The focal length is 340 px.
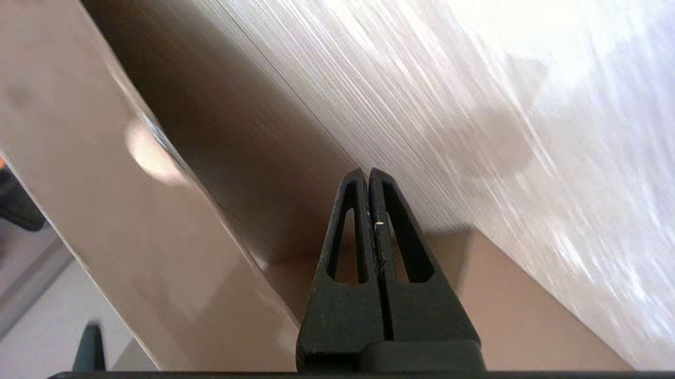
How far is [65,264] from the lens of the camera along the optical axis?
841mm

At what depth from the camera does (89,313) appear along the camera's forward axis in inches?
32.74

